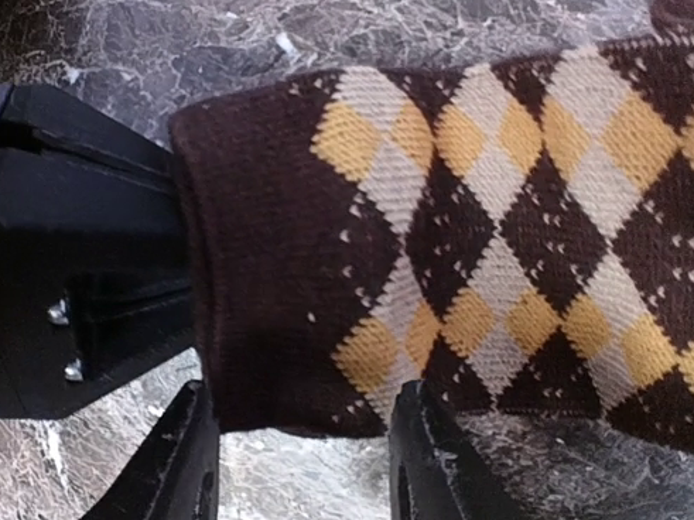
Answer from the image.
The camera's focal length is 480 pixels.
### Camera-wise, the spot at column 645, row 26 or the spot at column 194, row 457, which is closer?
The spot at column 194, row 457 sits closer.

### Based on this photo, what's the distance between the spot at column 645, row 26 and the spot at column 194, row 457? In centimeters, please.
I'd say 13.9 cm.

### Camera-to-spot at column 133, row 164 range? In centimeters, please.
8.5 cm.

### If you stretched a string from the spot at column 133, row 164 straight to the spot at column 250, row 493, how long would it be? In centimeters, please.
The distance is about 10.3 cm.

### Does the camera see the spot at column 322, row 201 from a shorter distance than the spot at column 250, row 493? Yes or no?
Yes.

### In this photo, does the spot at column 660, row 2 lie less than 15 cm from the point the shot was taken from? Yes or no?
Yes.

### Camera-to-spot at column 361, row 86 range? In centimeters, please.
About 9.1 cm.

